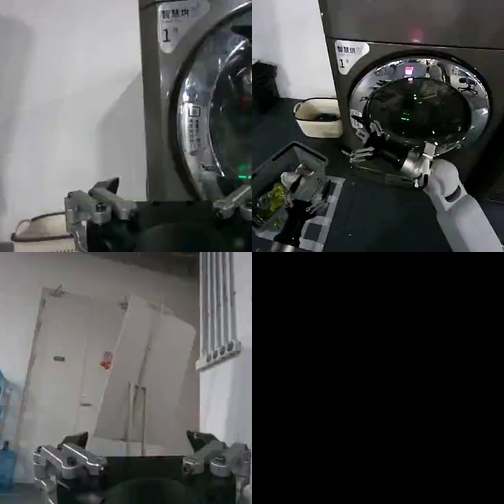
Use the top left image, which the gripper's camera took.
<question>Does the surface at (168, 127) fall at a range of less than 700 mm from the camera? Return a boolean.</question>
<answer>true</answer>
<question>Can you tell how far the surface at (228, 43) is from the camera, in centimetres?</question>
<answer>about 48.5 cm</answer>
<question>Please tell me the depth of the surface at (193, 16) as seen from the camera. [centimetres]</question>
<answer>about 48.8 cm</answer>
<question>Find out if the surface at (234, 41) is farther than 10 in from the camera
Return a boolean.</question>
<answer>true</answer>
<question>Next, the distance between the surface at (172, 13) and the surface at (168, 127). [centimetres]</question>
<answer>about 25.5 cm</answer>
